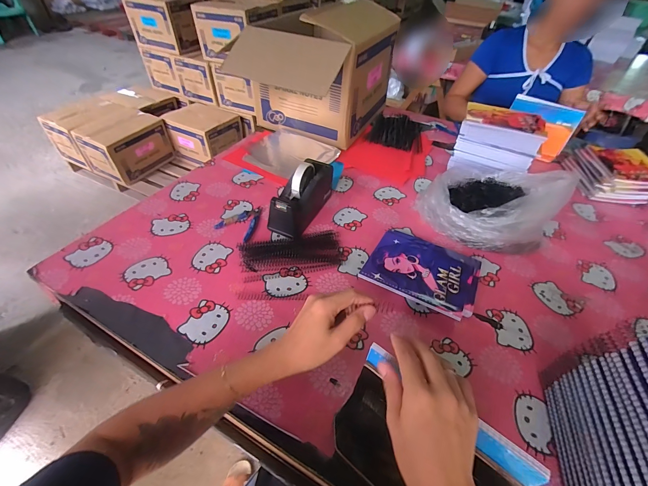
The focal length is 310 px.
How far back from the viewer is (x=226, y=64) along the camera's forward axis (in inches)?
36.48

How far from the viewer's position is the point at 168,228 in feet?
2.337

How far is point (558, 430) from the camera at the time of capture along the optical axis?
435 mm

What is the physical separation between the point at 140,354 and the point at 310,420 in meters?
0.302

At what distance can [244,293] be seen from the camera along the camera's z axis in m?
0.591

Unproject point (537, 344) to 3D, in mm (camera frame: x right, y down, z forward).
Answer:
(382, 182, 551)

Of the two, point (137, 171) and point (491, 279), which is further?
point (137, 171)

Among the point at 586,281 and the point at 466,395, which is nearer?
the point at 466,395

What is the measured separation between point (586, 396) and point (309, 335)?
1.214 feet

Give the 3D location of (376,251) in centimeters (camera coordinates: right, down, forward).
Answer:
(11.2, 1.8, 65.5)

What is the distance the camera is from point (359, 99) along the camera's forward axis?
38.64 inches

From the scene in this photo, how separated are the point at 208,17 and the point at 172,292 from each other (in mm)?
2357

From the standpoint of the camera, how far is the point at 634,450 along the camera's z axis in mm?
323

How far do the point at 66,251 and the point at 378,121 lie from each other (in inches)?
40.78

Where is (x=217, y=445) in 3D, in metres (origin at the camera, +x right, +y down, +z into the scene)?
(-0.405, 0.769, 1.165)

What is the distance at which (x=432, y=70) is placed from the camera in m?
2.023

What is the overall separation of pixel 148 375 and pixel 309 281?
12.48 inches

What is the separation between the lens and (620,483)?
0.327m

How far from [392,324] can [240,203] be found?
483mm

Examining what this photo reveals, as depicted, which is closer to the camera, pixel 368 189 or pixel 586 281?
pixel 586 281

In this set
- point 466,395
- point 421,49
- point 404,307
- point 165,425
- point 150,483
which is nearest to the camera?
point 466,395

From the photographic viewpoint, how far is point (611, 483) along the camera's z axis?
1.103ft

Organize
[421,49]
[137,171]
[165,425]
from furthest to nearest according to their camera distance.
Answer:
1. [137,171]
2. [421,49]
3. [165,425]
